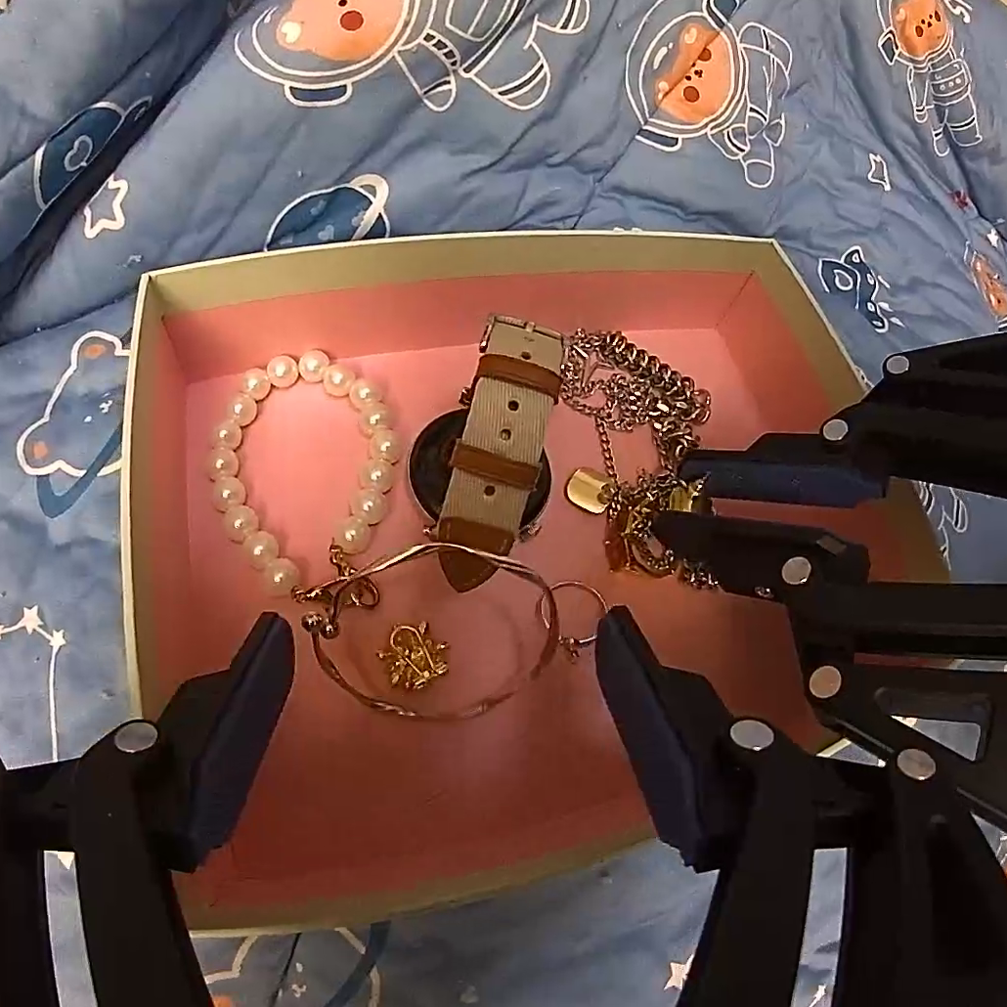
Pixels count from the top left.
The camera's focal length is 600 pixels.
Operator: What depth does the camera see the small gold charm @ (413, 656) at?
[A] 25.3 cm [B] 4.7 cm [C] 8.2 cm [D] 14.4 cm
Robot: [D] 14.4 cm
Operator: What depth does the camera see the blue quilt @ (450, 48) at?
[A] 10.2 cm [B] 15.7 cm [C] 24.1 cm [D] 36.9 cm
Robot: [B] 15.7 cm
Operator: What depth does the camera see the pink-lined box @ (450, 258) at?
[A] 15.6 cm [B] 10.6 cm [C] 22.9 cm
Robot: [A] 15.6 cm
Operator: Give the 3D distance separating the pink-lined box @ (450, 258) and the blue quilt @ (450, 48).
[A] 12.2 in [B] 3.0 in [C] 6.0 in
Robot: [B] 3.0 in
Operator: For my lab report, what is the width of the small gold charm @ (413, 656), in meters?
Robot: 0.017 m.
